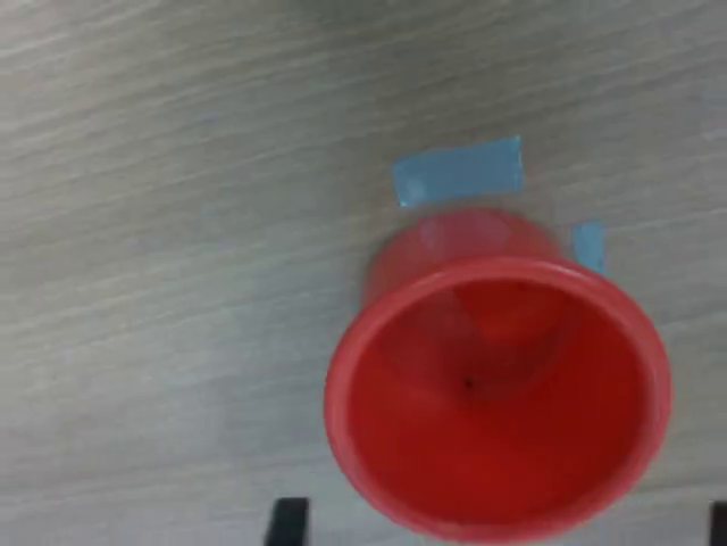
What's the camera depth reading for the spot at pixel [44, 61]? 0.229 m.
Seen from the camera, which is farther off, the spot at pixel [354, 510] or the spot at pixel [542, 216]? The spot at pixel [354, 510].
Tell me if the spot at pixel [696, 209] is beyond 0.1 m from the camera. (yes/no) Yes.
